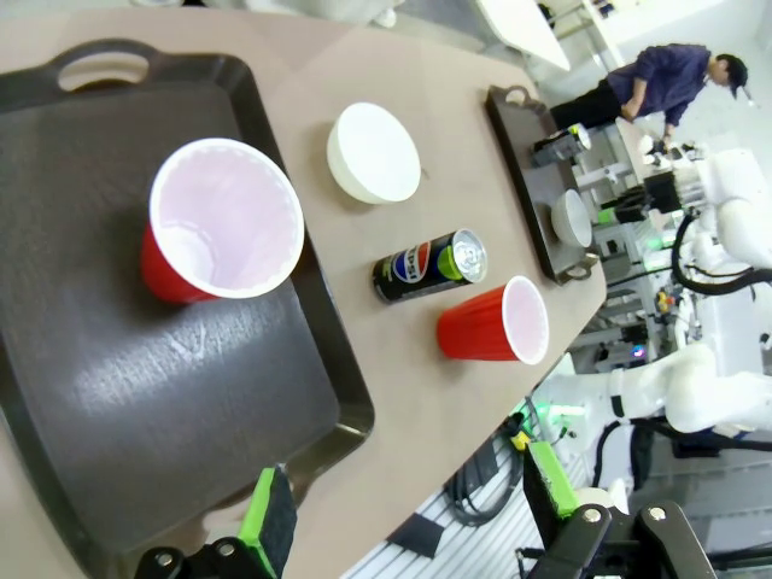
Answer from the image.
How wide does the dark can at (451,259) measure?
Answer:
approximately 4.8 centimetres
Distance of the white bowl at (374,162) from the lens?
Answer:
approximately 46.8 centimetres
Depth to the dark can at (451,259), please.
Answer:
approximately 38.8 centimetres
